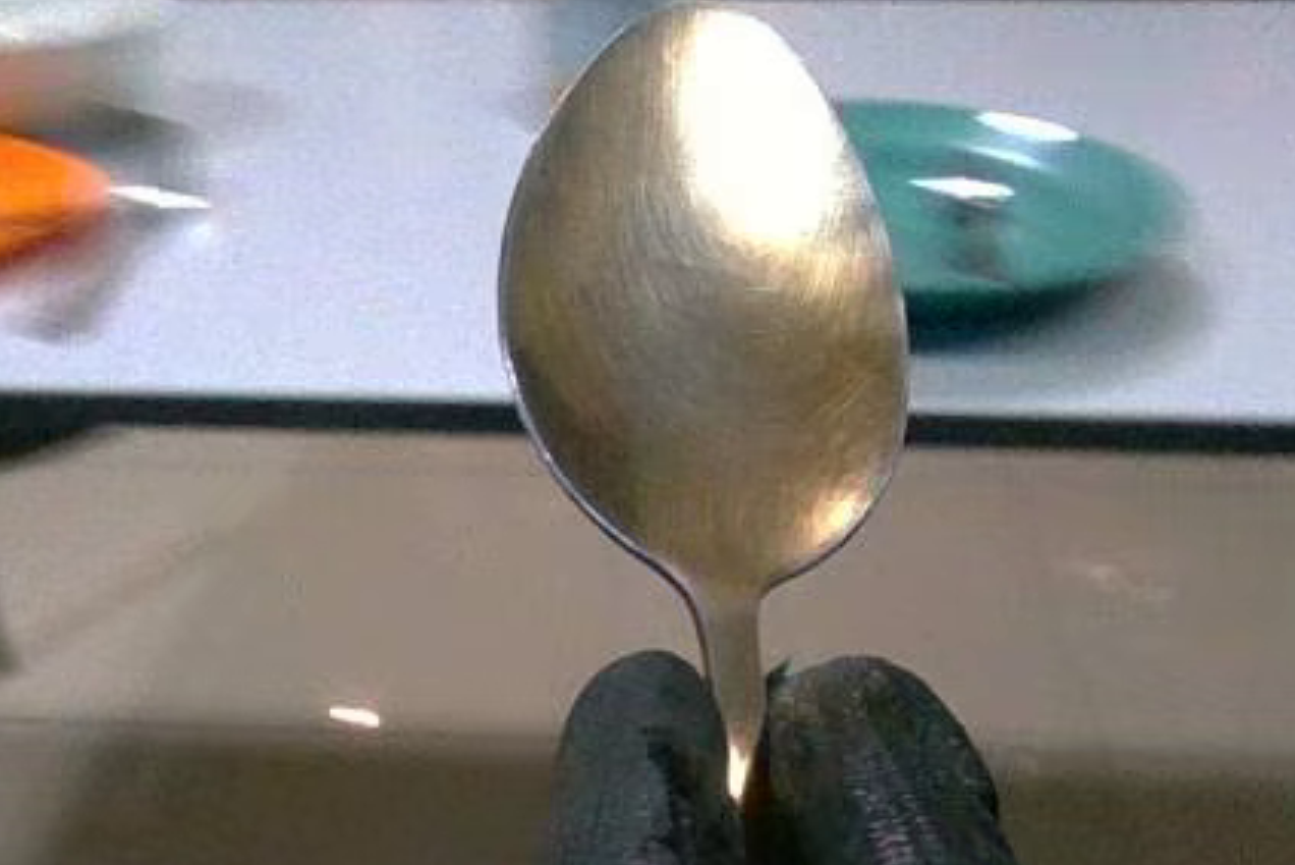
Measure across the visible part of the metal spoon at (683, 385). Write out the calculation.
Real size ≈ 3.7 cm
Endpoints: (556, 471), (889, 249)
Size in the image = √((889 - 556)² + (471 - 249)²) = 400 px
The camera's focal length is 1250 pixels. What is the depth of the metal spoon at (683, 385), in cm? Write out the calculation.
Distance from the camera = focal length × real size / size in the image = 1250 × 3.7 / 400 = 11.6 cm
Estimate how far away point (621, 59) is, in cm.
11.7
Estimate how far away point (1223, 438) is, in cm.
37.7
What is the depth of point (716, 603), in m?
0.111
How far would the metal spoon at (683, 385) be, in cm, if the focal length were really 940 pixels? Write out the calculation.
Distance from the camera = focal length × real size / size in the image = 940 × 3.7 / 400 = 8.7 cm
